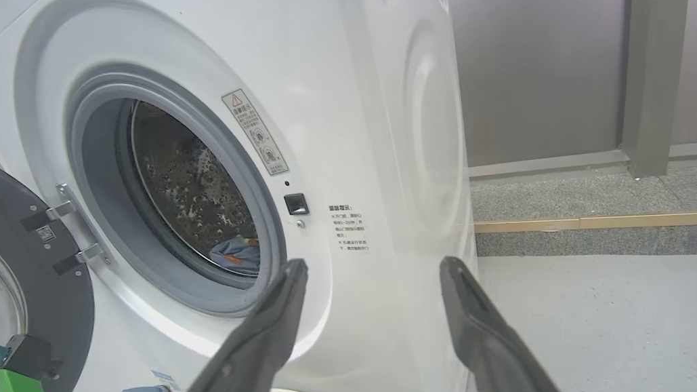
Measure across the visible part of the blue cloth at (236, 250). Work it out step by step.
Physical span ~ 5.6 cm
Opposite edges: (232, 270), (239, 236)
Span in pixels = sqrt((239 - 232)**2 + (270 - 236)**2) = 35 px
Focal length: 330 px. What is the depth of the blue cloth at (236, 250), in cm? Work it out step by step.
Distance from the camera = focal length * physical span / span in pixels = 330 * 5.6 / 35 = 52.8 cm
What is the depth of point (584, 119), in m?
1.01
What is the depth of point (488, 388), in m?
0.07
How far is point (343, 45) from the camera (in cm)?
23.8
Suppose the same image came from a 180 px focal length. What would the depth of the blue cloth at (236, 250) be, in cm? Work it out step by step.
Distance from the camera = focal length * physical span / span in pixels = 180 * 5.6 / 35 = 28.8 cm
